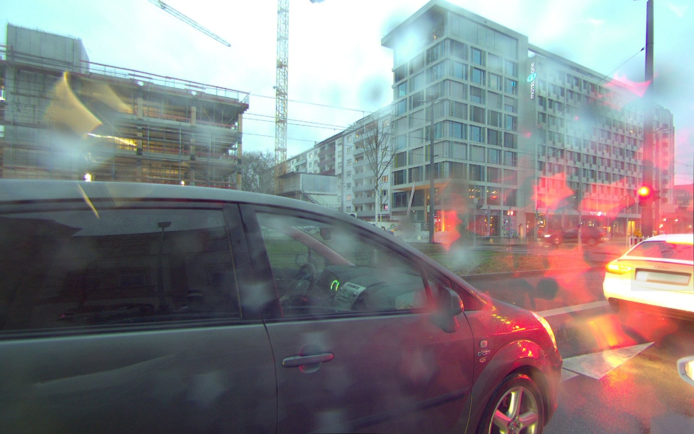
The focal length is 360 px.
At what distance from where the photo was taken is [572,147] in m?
68.9

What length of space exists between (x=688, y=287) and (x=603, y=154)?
86.6 m

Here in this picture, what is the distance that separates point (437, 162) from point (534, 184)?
19944mm

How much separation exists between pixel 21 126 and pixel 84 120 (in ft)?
17.7

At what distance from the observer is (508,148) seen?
62.8 meters

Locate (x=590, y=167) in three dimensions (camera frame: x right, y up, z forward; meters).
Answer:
(49.41, 10.26, 73.11)

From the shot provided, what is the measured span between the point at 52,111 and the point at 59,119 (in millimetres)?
883

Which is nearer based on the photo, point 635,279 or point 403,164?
point 635,279

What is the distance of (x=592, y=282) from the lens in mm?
5715

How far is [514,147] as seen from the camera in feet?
208

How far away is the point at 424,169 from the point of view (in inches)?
2332

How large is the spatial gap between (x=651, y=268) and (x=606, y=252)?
602 mm

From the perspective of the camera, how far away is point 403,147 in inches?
2517

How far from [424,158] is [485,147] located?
10.9 meters

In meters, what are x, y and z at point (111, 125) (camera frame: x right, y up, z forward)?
(-24.18, 9.17, 36.16)

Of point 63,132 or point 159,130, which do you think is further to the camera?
point 159,130

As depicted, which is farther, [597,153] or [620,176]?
[620,176]

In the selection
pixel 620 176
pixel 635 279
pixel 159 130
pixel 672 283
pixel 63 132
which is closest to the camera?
pixel 672 283

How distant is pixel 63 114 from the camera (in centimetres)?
3580

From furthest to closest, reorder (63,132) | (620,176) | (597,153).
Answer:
(620,176) > (597,153) > (63,132)

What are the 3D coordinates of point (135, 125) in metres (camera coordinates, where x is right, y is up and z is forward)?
(-24.46, 10.35, 40.67)

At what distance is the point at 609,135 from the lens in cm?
7639

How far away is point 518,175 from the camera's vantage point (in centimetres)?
6410
